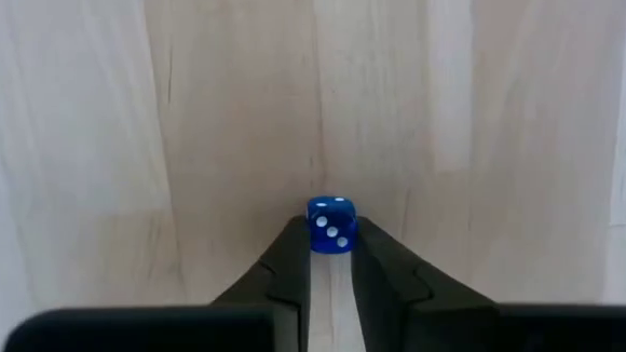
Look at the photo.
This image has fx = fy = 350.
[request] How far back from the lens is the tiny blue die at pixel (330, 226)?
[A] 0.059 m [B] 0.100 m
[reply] B
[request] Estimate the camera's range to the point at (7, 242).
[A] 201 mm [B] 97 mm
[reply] B
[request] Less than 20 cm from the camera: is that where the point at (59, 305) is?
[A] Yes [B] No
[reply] A
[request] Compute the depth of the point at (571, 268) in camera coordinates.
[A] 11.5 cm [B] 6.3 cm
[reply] A
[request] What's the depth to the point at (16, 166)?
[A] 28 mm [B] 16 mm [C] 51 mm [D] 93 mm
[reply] D
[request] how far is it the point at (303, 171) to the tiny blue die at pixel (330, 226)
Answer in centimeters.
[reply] 1.7 cm
